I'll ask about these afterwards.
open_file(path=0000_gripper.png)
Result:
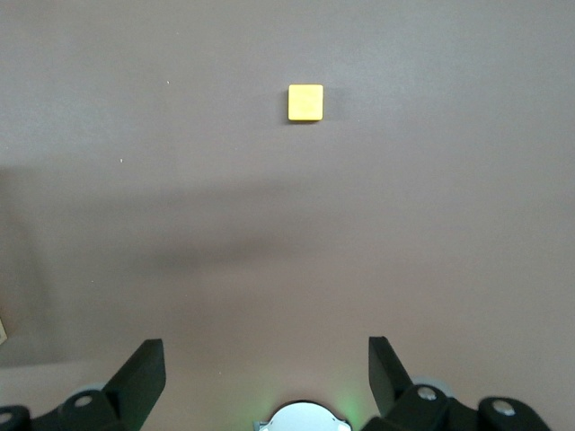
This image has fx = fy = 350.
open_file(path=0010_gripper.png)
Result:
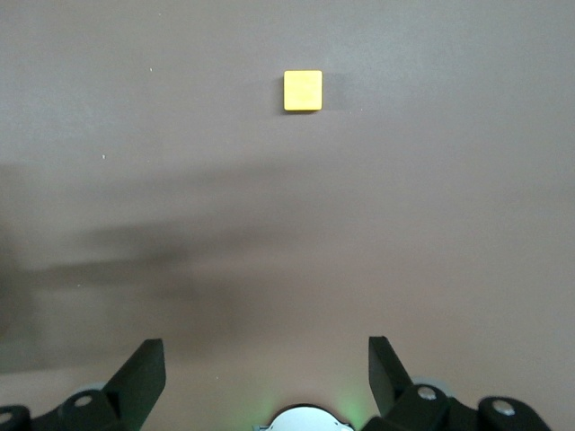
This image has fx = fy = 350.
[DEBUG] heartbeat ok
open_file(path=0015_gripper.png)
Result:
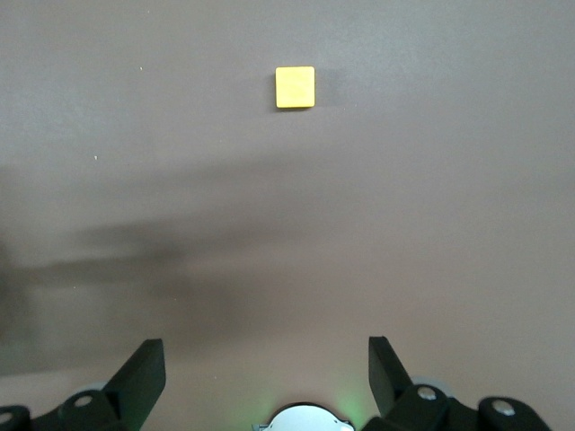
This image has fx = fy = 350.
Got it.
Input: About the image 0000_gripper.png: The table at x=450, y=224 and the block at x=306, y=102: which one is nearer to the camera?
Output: the block
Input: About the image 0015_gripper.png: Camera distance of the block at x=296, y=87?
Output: 45.2 cm
